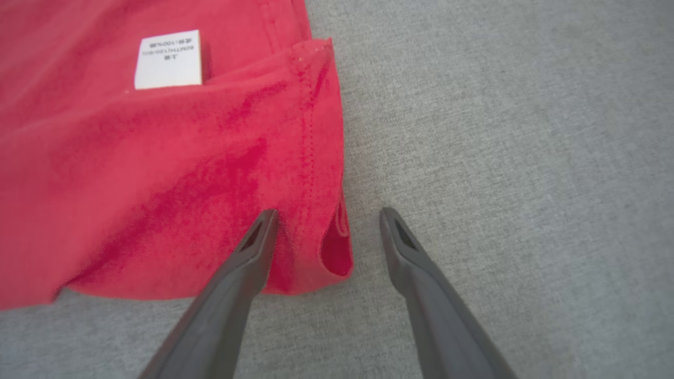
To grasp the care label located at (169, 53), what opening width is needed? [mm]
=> Around 30 millimetres, I'd say.
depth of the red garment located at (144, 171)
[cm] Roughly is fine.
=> Somewhere near 11 centimetres.
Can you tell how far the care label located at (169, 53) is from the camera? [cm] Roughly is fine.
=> I'd estimate 12 centimetres.
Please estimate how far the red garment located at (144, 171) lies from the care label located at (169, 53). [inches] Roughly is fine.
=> About 2 inches.
